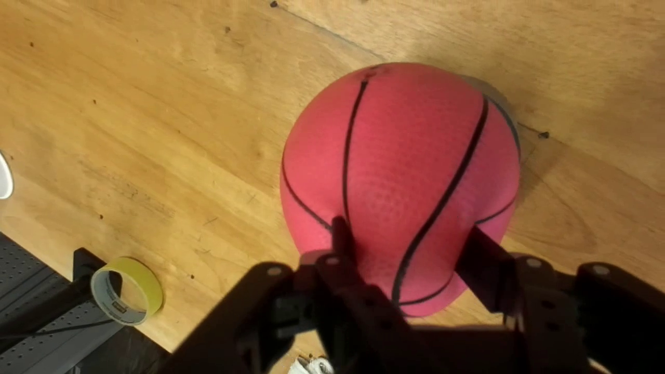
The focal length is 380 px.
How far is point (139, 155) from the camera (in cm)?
39.8
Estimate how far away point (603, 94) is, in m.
0.231
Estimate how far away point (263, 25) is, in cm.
29.6
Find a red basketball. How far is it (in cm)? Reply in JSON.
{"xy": [400, 161], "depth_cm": 14.3}
